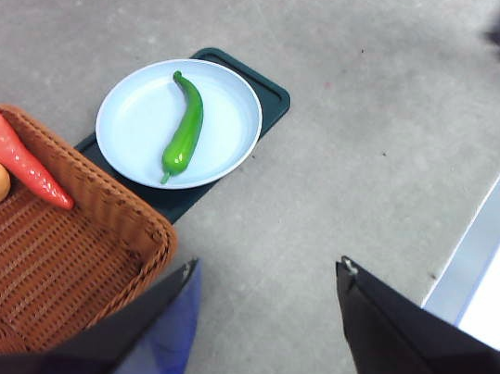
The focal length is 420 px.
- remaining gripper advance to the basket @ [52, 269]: 26 centimetres
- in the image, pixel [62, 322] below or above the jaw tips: below
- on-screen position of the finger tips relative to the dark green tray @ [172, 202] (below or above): below
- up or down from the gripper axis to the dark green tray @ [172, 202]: down
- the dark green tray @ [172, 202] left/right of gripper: left
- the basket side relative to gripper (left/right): left
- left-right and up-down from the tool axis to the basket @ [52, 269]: 22 centimetres to the left, 16 centimetres down
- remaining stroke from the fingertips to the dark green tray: 34 centimetres
